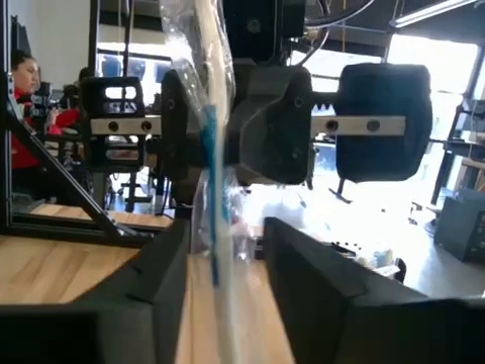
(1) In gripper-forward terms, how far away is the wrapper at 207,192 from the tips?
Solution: 0.008 metres
